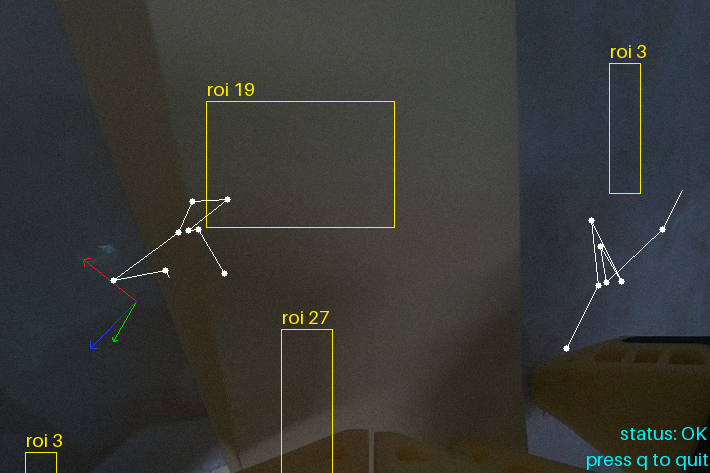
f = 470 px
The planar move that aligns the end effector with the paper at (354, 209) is five millimetres to the left and forty millimetres up.
